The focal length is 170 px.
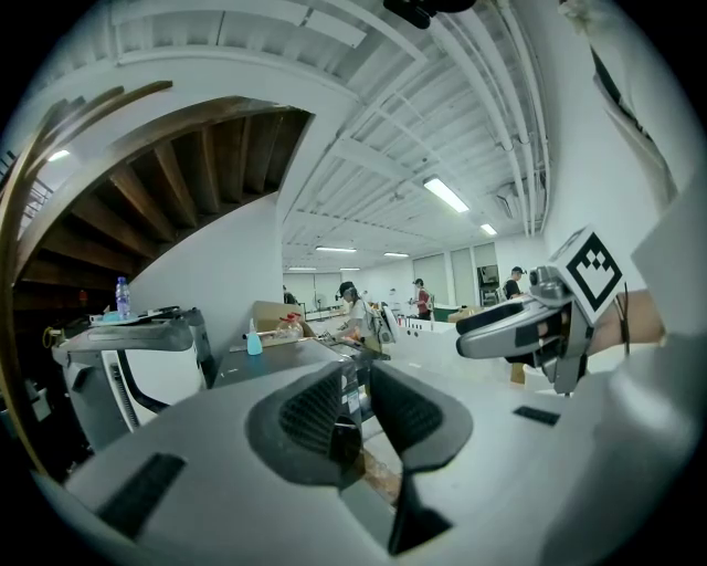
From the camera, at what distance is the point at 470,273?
4.994m

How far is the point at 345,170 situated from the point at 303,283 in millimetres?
4848

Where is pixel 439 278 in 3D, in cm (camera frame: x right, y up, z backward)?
(293.6, 7.4, -546.9)

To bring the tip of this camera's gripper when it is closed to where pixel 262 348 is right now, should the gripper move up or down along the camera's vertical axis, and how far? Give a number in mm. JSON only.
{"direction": "down", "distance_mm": 378}

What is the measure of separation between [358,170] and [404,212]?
1612 millimetres

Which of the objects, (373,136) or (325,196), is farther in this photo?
(325,196)

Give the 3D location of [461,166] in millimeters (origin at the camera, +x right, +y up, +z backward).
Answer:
(1371, 1476, -1692)

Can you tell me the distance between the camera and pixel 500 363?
2.123 m

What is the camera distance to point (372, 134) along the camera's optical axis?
4.299ft

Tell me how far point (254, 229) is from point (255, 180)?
1.843 ft

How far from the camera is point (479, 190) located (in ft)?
7.258

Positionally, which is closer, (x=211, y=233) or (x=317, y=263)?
(x=211, y=233)

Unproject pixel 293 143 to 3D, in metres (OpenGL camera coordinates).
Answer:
(-0.579, 1.284, -1.246)

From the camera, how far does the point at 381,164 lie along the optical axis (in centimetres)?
155.2

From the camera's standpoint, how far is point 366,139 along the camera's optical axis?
137.6cm

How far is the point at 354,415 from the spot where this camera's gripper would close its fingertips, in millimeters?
797

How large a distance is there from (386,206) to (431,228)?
1.838 metres

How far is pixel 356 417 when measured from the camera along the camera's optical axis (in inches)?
25.93

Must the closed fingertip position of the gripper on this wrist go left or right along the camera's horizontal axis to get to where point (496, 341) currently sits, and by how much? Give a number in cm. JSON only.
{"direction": "right", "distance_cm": 12.1}

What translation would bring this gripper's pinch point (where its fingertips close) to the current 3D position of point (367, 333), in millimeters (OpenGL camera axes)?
(125, -532, -1669)

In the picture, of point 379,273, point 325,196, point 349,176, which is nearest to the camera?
point 349,176

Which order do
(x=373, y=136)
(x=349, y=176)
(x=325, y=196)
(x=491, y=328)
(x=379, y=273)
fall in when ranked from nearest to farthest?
(x=491, y=328) → (x=373, y=136) → (x=349, y=176) → (x=325, y=196) → (x=379, y=273)

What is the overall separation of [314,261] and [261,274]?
156.79 inches

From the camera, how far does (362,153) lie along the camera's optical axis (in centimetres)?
140.7

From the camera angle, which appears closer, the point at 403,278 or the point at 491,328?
the point at 491,328

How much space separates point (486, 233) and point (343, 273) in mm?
5261

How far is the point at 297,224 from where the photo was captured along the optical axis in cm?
338.7
